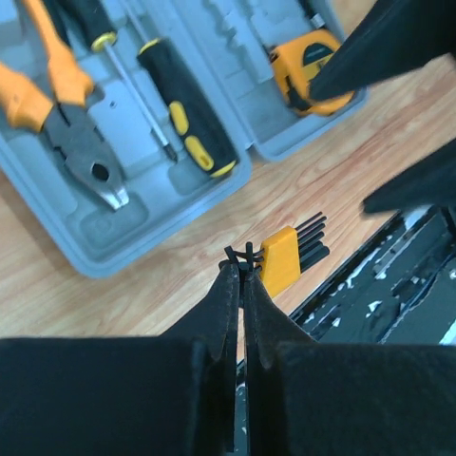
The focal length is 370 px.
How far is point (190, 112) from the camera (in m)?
0.213
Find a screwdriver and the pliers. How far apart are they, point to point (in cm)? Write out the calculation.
Screwdriver: pixel (202, 133), depth ≈ 21.4 cm
Pliers: pixel (63, 121), depth ≈ 18.5 cm
Gap across the image ≈ 6.7 cm
Depth gap = 21.4 - 18.5 = 2.9 cm
Total distance = √(gap across the image² + depth gap²) = √(6.7² + 2.9²) = 7.3 cm
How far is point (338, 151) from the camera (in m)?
0.302
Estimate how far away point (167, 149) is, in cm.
21.5
